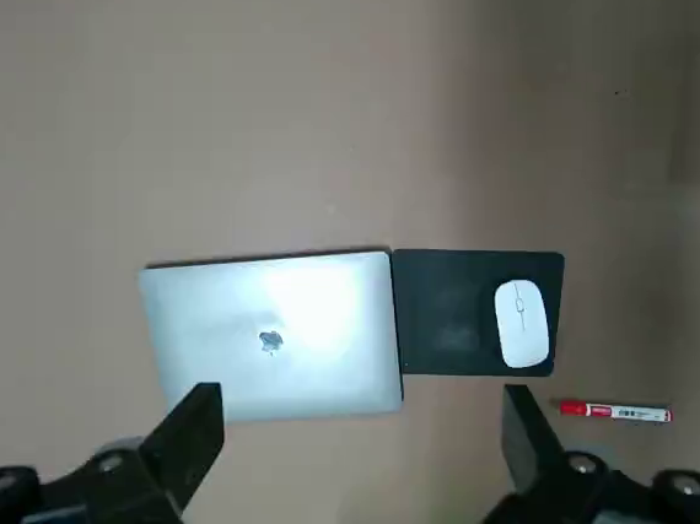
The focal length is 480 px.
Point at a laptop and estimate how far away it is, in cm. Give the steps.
Pixel: (295, 334)
Edges: (154, 348), (394, 330)
Apparent size = √((394 − 154)² + (348 − 330)²) = 241 px
True size ≈ 30.5 cm
Depth = focal length × true size / apparent size = 480 × 30.5 / 241 = 60.7 cm
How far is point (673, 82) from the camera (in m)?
0.53
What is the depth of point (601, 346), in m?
0.60
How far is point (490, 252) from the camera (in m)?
0.57
